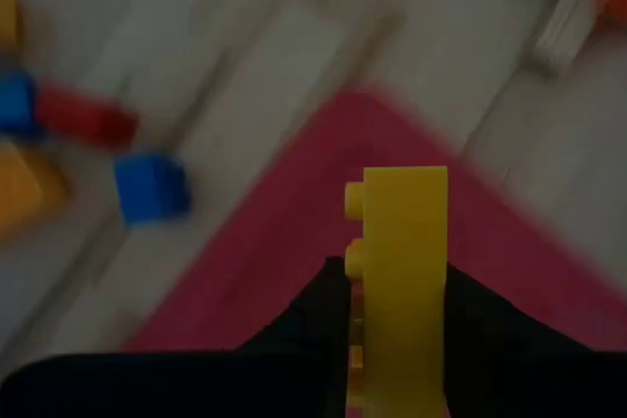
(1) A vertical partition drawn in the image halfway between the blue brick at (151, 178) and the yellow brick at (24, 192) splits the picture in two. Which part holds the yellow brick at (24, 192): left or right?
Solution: left
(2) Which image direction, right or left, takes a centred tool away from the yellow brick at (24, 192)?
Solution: right
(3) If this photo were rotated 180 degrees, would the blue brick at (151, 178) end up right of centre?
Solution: yes
